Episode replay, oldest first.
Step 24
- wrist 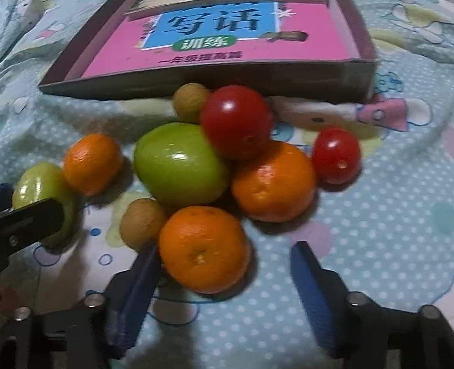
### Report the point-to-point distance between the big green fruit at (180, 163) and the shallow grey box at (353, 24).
15.2 centimetres

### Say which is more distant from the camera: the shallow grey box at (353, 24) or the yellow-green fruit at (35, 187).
the shallow grey box

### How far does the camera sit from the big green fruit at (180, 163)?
11.6 centimetres

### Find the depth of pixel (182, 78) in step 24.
13.3 centimetres

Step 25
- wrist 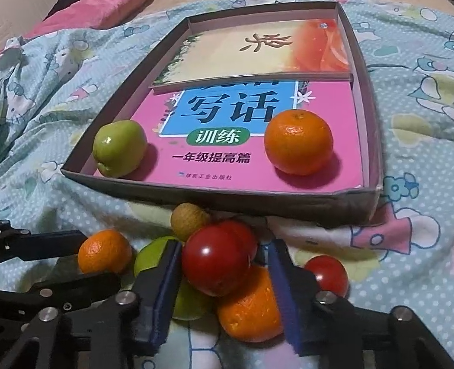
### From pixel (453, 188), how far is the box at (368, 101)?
8.4 centimetres

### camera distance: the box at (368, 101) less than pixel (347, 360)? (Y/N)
N

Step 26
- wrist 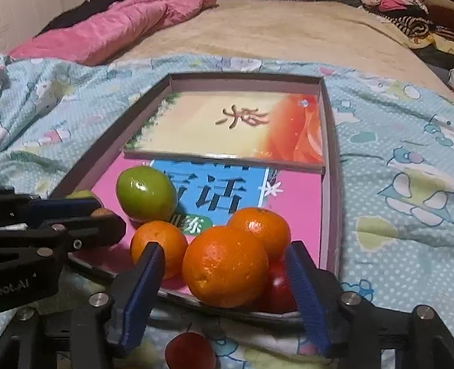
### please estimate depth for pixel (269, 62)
42.6 centimetres

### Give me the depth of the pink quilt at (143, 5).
74.1 centimetres

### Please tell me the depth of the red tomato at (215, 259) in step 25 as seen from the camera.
10.6 centimetres

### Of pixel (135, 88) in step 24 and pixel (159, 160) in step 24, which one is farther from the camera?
pixel (135, 88) in step 24

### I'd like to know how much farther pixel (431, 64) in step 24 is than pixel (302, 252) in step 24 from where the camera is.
5.4 centimetres

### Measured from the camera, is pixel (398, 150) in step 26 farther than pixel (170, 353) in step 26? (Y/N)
Y

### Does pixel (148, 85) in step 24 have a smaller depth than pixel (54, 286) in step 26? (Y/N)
N

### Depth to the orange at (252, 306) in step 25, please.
11.1 centimetres

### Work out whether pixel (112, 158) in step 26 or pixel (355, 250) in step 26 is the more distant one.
pixel (112, 158) in step 26

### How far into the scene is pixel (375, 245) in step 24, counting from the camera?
10.8 centimetres

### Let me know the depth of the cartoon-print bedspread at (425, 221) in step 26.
16.7 centimetres

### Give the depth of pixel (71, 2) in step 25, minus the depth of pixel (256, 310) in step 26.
86.8 centimetres

